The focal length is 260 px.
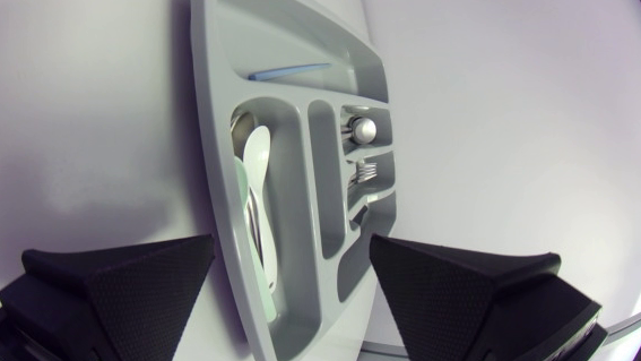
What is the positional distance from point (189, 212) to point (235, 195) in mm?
35

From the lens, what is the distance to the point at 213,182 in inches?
4.50

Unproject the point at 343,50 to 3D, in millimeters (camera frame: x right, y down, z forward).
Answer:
(33, -170, 307)

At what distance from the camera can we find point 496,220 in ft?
1.816

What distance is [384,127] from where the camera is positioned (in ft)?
1.340

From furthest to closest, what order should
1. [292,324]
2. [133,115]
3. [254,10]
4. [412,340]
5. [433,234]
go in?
[433,234] > [292,324] > [254,10] > [133,115] > [412,340]

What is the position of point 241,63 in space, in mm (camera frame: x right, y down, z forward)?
(-55, -83, 163)

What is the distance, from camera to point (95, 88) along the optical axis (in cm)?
7.5

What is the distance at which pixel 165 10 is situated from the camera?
103 mm

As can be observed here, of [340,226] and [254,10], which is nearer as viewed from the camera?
[254,10]

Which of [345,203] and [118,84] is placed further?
[345,203]

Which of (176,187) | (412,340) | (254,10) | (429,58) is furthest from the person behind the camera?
(429,58)

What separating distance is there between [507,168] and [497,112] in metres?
0.138

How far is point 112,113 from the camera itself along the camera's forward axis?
8.5 centimetres

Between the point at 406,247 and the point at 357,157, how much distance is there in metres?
0.258

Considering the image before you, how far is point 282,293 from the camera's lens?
200mm

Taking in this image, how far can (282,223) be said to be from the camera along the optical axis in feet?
0.607

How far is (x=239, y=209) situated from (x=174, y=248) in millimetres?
56

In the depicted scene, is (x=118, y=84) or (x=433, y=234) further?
(x=433, y=234)

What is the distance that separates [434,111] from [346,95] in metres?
0.447

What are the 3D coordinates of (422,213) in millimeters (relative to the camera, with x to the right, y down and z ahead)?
(270, 86, 639)

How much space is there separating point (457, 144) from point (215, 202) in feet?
1.999

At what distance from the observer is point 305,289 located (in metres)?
0.192
